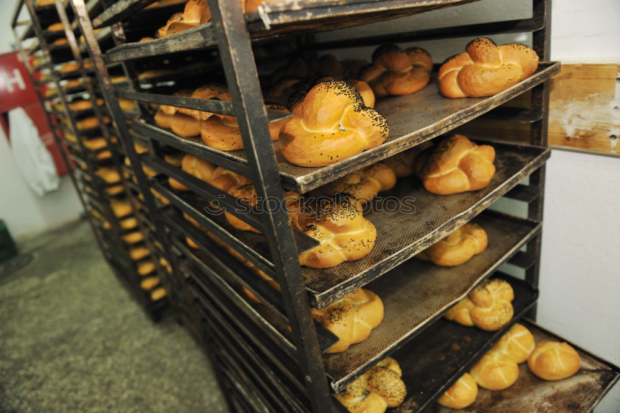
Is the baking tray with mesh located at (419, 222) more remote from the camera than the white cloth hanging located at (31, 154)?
no

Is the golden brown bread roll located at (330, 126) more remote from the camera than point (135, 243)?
no

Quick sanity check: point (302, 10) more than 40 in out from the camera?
no

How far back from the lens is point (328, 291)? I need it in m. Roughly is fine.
It's about 0.60 m away.

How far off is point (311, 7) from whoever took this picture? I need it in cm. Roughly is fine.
Roughly 48 cm from the viewpoint.

